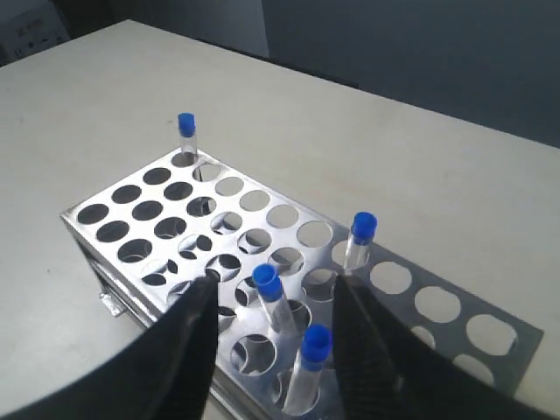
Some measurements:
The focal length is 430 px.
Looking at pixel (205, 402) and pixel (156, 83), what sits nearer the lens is pixel (205, 402).
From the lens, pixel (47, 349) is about 31.4 cm away.
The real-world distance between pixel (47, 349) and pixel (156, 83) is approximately 42.5 cm.
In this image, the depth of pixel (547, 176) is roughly 40.4 cm.
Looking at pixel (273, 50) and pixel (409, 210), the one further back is pixel (273, 50).
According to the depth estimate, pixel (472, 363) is 19.3 cm from the camera.
